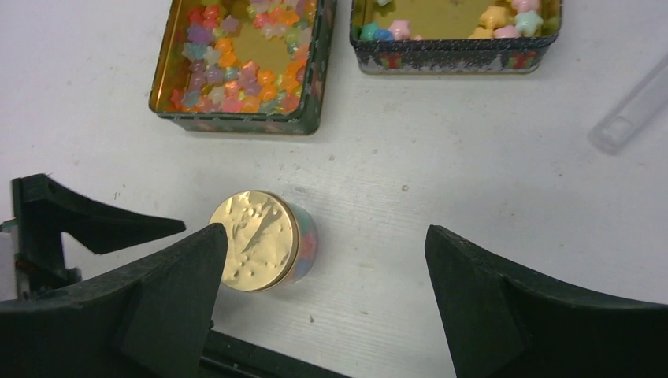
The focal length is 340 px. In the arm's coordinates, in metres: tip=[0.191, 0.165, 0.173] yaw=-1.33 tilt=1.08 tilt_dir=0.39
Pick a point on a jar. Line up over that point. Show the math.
Jar: pixel (305, 242)
Where the gripper would land: (378, 243)
Offset right in the picture ≈ -0.057 m
Offset up in the picture ≈ 0.000 m
Picture right, in the arm's axes = (cos(yaw), sin(yaw)) = (cos(-1.33), sin(-1.33)) = (0.238, -0.971)
Picture up, in the arm's axes = (-sin(yaw), cos(yaw)) = (0.971, 0.238)
Move = offset right * picture right + offset up * picture up = -0.057 * (0.238, -0.971) + 0.000 * (0.971, 0.238) = (-0.014, 0.055) m
Goal = tip + move = (0.191, 0.165) + (-0.014, 0.055) = (0.177, 0.220) m
Length of the move = sqrt((-0.014)^2 + 0.055^2) = 0.057 m
Lined up before the move (within 0.02 m)? 0.057 >= 0.02, so no
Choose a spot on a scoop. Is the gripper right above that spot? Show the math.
Scoop: pixel (630, 110)
Where the gripper would land: (378, 243)
Offset right in the picture ≈ 0.214 m
Offset up in the picture ≈ 0.107 m
Picture right, in the arm's axes = (cos(yaw), sin(yaw)) = (cos(-1.33), sin(-1.33)) = (0.238, -0.971)
Picture up, in the arm's axes = (-sin(yaw), cos(yaw)) = (0.971, 0.238)
Move = offset right * picture right + offset up * picture up = 0.214 * (0.238, -0.971) + 0.107 * (0.971, 0.238) = (0.155, -0.182) m
Goal = tip + move = (0.191, 0.165) + (0.155, -0.182) = (0.346, -0.017) m
Length of the move = sqrt(0.155^2 + (-0.182)^2) = 0.239 m
Lined up (within 0.02 m)? 0.239 >= 0.02, so no
